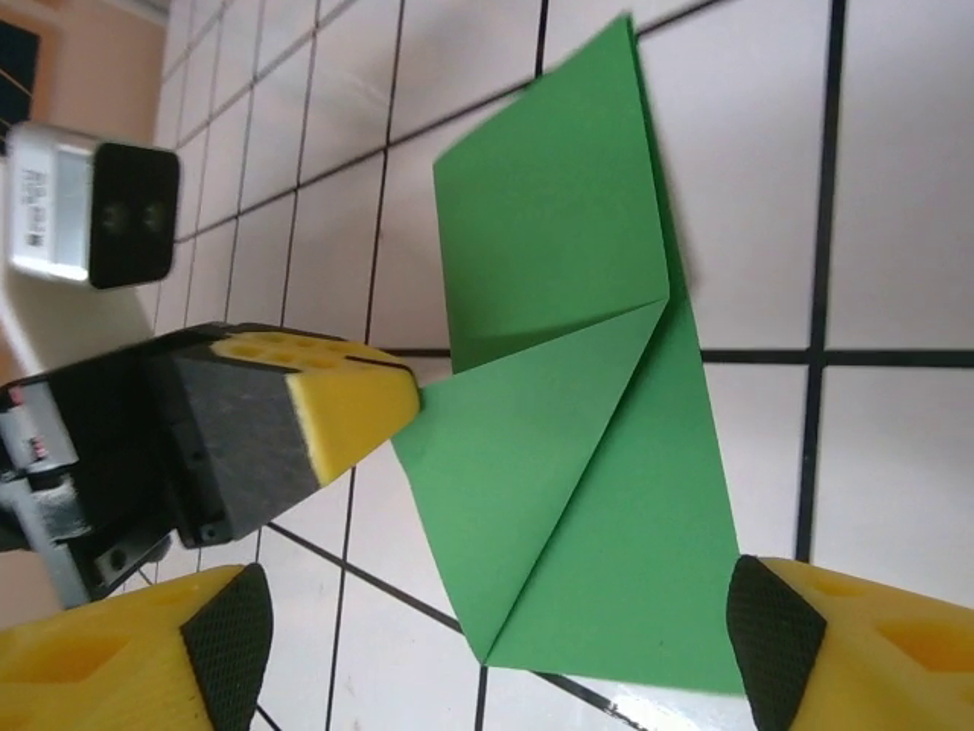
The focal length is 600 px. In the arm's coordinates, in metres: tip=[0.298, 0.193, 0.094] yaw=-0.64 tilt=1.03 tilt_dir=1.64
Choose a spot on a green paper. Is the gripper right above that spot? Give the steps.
Green paper: at (563, 460)
Where the gripper would land: (742, 562)
Gap right in the image: about -0.049 m
Gap up in the image: about 0.029 m
Image right, in the arm's axes = (cos(yaw), sin(yaw)) = (cos(-0.64), sin(-0.64)) = (0.802, -0.597)
Image up, in the arm's axes = (-sin(yaw), cos(yaw)) = (0.597, 0.802)
Move = gap right * image right + gap up * image up = -0.049 * (0.802, -0.597) + 0.029 * (0.597, 0.802) = (-0.022, 0.053) m
New position = tip + move = (0.298, 0.193) + (-0.022, 0.053) = (0.276, 0.246) m
Distance to move = sqrt((-0.022)^2 + 0.053^2) = 0.057 m
Lined up (within 0.02 m)? 0.057 >= 0.02, so no
